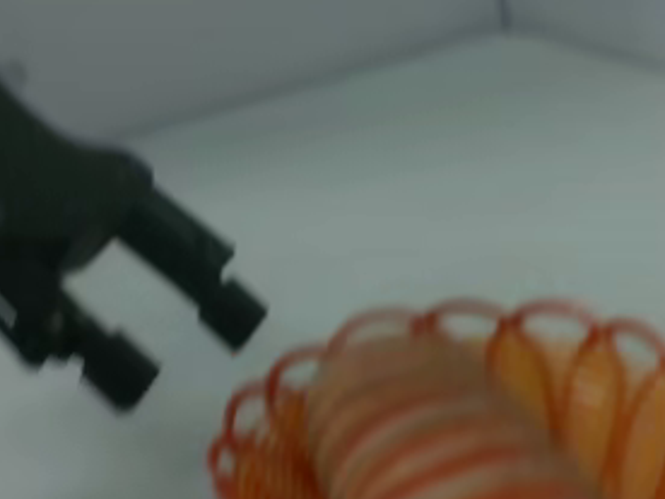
[INFO] lens-to-pixel x=239, y=372 distance: 22.3 inches
[INFO] pixel x=444, y=56 distance from lens: 36.4 inches
[INFO] pixel x=613, y=251 distance from viewpoint: 23.9 inches
[INFO] depth to pixel x=393, y=83: 35.1 inches
[INFO] distance camera to pixel x=507, y=254: 24.6 inches
[INFO] camera-to-pixel x=3, y=425 distance: 22.1 inches
[INFO] pixel x=44, y=430 depth from viewpoint: 21.7 inches
